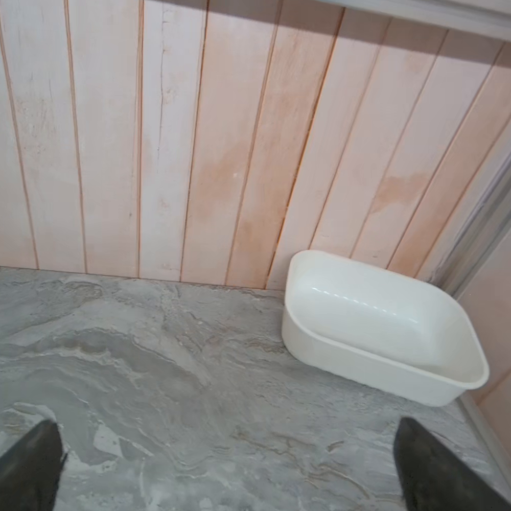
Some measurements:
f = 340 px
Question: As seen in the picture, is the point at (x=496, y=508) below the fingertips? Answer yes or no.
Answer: Yes

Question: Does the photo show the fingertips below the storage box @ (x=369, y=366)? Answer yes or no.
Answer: Yes

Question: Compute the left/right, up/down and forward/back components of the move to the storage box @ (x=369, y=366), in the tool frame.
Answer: 16.6 centimetres to the right; 22.1 centimetres down; 24.7 centimetres forward

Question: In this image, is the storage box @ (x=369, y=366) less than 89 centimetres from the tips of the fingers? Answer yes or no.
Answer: Yes

